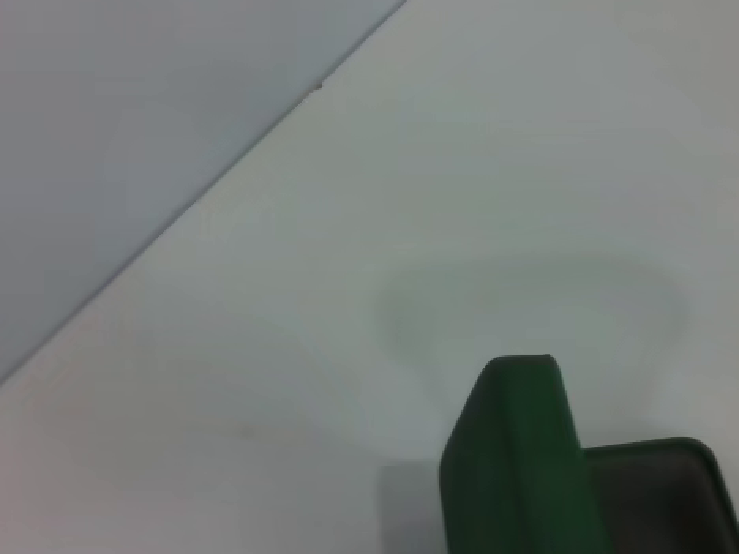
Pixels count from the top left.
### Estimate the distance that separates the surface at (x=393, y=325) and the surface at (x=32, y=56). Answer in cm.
13.7 centimeters.

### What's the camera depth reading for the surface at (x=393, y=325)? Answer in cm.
32.0 centimeters.

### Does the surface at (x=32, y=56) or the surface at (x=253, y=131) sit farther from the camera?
The surface at (x=253, y=131).

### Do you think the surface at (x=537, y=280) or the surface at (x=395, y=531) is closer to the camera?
The surface at (x=395, y=531).

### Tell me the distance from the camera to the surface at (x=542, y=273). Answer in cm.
32.8 centimeters.

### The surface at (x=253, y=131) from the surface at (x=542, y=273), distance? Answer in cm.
12.3 centimeters.

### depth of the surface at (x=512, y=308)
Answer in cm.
32.1 centimeters.

